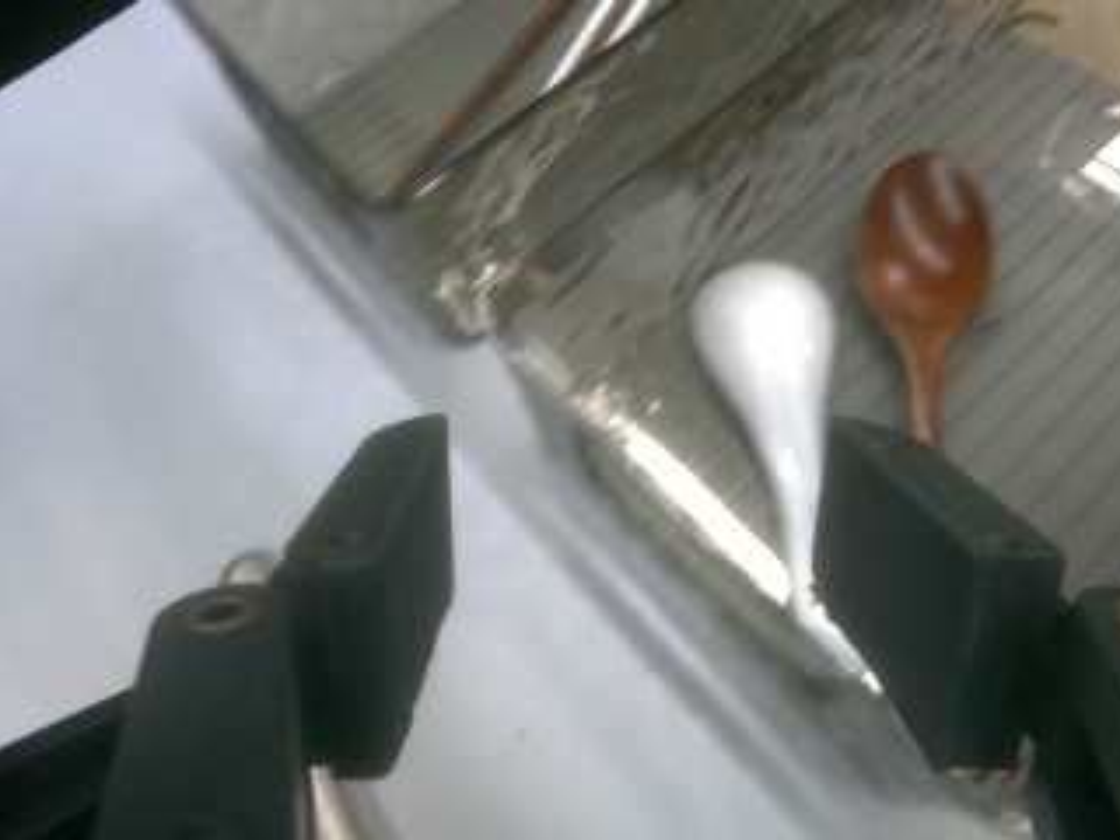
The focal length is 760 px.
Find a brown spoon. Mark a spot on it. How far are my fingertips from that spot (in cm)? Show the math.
Where the fingertips would meet: pixel (626, 465), depth ≈ 11.2 cm
Brown spoon: pixel (925, 250), depth ≈ 23.1 cm
Ahead = object depth − fingertip depth = 23.1 − 11.2 = 11.9 cm
Right of the fingertips ≈ 10.1 cm
Down from the fingertips ≈ -5.9 cm
Straight-line distance = √(ahead² + right² + down²) = √(11.9² + 10.1² + (-5.9)²) = 16.7 cm
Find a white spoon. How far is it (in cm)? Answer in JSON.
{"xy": [761, 309], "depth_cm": 23.7}
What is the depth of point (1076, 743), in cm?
6.4
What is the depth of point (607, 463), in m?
0.241
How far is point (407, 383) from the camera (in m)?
0.266
